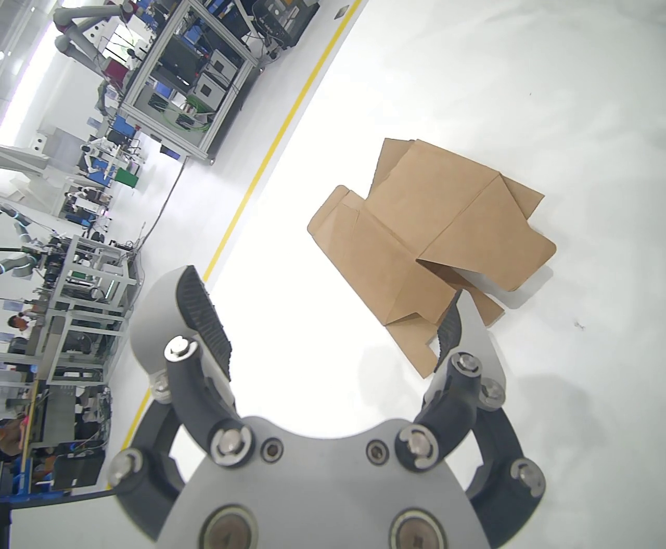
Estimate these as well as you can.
> Quick check: how far is the point at [352, 267] from the point at [123, 88], in millimetres? Reply in plain English.
A straight line from the point at [352, 267] to the point at [123, 88] would be 3213 mm long.
> Please identify which of the point at [123, 88] and the point at [352, 267] is nearest the camera. Reply in plain English.
Looking at the point at [123, 88] and the point at [352, 267], the camera sits closer to the point at [352, 267].
> which one is more distant the point at [120, 448] or the point at [316, 290]
Reply in plain English.
Between the point at [316, 290] and the point at [120, 448], the one that lies farther from the camera is the point at [120, 448].
> depth check: the point at [391, 85] beyond the point at [426, 115]? Write 1 for yes and 0 for no.
1
> What is the distance between the camera and the point at [547, 357], in millimetres? Reply in plain English.
Looking through the camera, the point at [547, 357] is about 155 mm away.
> Give me the direct distance from the point at [547, 357] to the point at [120, 448]. Answer in millimetres. Reply in plain English.
The point at [547, 357] and the point at [120, 448] are 3638 mm apart.
